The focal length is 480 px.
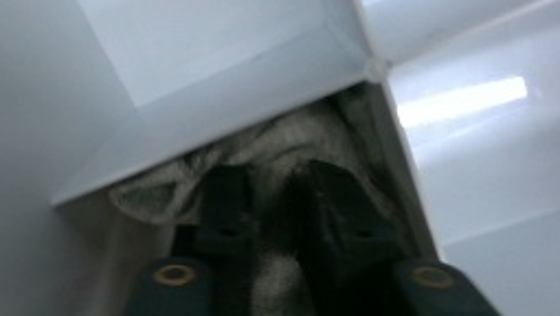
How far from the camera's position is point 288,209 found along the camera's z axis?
0.367 ft

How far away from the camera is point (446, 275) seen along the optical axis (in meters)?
0.07

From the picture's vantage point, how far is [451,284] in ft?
0.23

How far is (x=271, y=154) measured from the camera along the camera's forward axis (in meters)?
0.12

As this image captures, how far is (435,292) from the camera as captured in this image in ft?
0.23

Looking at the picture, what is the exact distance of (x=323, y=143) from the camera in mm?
122

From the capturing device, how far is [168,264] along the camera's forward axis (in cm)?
7.3

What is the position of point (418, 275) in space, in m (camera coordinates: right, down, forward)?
(0.020, 0.018, 0.073)

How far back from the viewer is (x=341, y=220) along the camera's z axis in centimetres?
8.4

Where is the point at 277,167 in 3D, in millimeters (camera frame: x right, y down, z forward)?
(-1, 2, 116)

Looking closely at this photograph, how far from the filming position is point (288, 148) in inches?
4.74

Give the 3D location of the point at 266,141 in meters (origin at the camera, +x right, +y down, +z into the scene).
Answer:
(-0.004, -0.004, 0.120)
